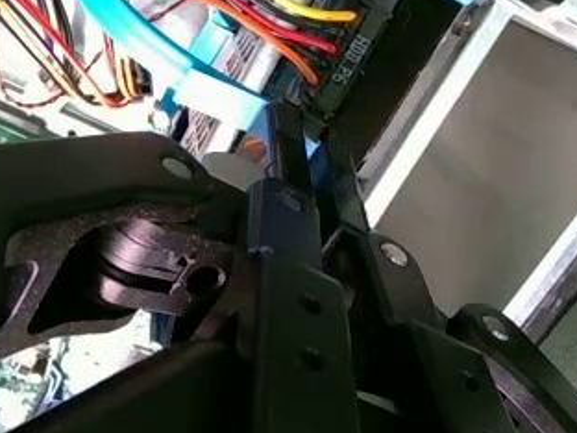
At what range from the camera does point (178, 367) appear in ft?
0.277

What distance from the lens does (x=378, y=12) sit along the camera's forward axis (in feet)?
0.494

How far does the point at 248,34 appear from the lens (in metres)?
0.194

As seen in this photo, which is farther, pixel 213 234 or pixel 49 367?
pixel 49 367

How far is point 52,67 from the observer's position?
22.2cm

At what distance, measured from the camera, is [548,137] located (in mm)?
228

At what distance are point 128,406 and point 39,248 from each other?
0.99 inches

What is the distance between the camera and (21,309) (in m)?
0.097

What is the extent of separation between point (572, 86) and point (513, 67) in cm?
4.3

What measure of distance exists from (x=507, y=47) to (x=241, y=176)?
17.3 centimetres

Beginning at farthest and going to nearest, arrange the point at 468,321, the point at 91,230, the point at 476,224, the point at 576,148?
the point at 476,224
the point at 576,148
the point at 468,321
the point at 91,230

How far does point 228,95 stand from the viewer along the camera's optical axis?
161 mm

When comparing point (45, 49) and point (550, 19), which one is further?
point (45, 49)

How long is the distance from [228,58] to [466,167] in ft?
0.346

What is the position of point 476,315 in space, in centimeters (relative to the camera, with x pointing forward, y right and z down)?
(12.7, 3.2, 1.7)

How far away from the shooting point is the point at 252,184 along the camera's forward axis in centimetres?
12.5

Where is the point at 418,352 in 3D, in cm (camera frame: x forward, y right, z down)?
(9.8, 1.7, 1.8)

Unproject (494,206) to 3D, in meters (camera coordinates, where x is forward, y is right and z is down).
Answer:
(0.242, 0.067, -0.003)

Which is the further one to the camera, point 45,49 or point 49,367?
point 49,367

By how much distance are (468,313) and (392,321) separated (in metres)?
0.024

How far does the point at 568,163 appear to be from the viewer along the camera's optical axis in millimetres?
212

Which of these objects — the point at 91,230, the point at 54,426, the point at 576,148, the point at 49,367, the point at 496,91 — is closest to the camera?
the point at 54,426

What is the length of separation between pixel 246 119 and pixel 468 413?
0.095m
